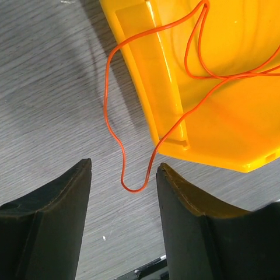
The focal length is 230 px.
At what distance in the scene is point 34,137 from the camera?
0.17m

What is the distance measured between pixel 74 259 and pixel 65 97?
0.347 feet

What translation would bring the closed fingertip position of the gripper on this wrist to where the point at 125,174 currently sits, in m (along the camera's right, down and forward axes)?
(-0.003, 0.015, 0.069)

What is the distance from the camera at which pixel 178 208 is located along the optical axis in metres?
0.09

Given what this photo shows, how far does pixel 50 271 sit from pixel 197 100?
0.16 metres

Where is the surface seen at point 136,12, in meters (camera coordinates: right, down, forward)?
(-0.002, -0.061, 0.107)

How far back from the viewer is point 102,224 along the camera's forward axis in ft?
0.81

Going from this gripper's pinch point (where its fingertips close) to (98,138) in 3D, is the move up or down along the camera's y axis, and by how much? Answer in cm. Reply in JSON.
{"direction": "up", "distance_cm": 1.9}

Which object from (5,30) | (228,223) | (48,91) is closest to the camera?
(228,223)

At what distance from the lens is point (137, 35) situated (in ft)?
0.38

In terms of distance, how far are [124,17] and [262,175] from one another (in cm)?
26.0

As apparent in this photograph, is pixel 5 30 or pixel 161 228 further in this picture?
pixel 161 228

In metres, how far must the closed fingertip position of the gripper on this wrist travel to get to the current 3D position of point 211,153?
0.06

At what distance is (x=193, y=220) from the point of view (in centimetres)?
7.0

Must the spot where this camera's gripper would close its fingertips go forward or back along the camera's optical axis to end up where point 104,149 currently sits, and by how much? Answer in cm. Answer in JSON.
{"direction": "forward", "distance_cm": 4.6}

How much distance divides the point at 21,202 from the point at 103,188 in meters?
0.14

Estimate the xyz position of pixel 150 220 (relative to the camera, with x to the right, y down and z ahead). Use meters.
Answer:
(0.012, 0.094, 0.268)

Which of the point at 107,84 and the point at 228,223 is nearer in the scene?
the point at 228,223

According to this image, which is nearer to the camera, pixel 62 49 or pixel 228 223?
pixel 228 223

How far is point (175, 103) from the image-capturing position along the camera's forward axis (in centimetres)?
13.8

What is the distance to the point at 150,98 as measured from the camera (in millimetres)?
142

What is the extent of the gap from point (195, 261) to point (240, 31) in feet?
0.55

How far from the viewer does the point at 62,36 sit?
140mm

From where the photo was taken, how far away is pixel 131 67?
13.2 cm

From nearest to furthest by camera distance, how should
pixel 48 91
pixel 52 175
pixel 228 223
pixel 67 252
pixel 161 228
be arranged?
pixel 228 223, pixel 67 252, pixel 48 91, pixel 52 175, pixel 161 228

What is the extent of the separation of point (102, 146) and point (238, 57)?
0.432ft

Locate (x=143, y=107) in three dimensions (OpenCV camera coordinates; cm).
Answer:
(0.2, -2.1, 15.1)
